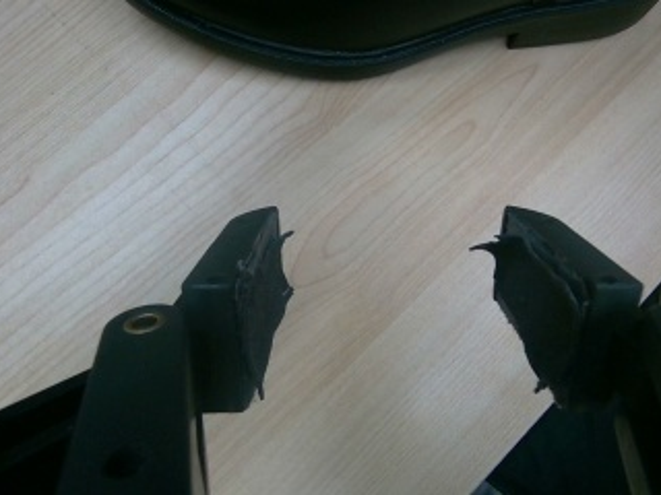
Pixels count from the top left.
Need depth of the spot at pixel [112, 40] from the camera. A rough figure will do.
About 24 cm from the camera.

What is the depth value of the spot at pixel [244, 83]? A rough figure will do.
Roughly 24 cm from the viewpoint.

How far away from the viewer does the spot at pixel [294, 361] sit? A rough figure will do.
The spot at pixel [294, 361] sits about 22 cm away.

